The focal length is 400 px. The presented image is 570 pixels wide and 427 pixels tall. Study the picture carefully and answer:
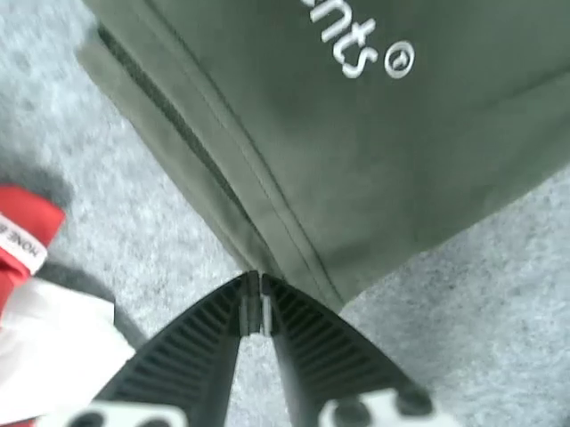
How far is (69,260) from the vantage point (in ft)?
0.653

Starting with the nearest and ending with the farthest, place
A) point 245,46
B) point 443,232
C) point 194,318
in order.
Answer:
point 194,318 → point 245,46 → point 443,232

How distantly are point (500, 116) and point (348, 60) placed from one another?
6.9 centimetres

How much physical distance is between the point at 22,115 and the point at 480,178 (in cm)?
19.6

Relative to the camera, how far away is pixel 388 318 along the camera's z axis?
0.725 ft

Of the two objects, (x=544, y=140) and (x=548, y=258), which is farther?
(x=548, y=258)

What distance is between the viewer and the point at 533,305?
21.9cm

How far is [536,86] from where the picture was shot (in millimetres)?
166

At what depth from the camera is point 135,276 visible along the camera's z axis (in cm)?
20.4

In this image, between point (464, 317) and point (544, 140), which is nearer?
point (544, 140)

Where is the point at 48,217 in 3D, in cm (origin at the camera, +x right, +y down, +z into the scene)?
(-10.0, 0.1, 17.1)

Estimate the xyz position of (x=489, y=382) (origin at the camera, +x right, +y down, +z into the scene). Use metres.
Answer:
(0.124, 0.101, 0.242)

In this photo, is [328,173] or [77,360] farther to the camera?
[77,360]

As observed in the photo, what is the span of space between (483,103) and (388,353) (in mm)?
144

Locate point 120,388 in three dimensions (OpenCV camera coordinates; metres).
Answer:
(-0.033, 0.035, 0.082)

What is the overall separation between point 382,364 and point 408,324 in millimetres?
146

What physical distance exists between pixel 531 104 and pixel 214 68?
0.431 ft

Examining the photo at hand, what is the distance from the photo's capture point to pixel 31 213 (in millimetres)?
167

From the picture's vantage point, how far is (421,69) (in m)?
0.159

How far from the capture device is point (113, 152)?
0.178 metres

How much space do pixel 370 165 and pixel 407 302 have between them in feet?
0.284

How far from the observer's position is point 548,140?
17.2 cm

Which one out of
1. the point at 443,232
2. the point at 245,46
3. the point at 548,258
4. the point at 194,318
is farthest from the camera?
the point at 548,258
